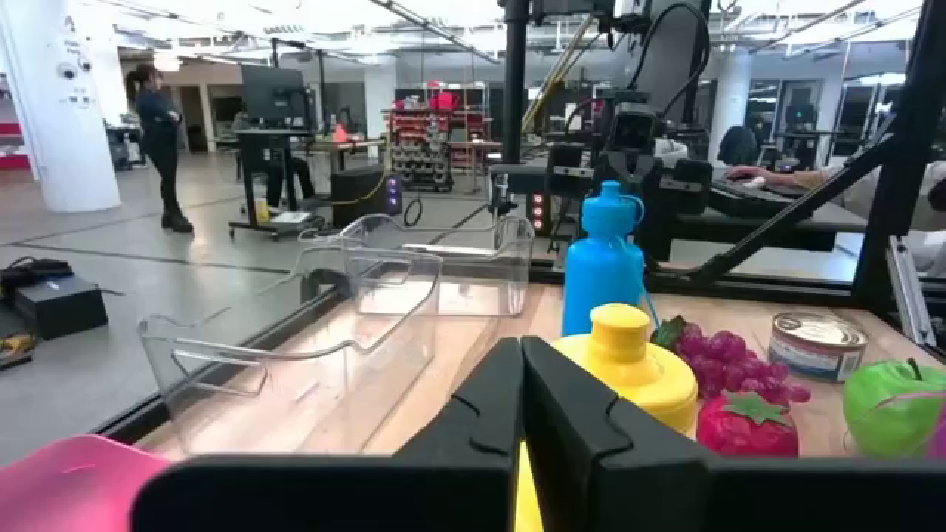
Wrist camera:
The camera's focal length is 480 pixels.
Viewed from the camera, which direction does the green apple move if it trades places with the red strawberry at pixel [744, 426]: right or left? Left
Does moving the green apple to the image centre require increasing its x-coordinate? No
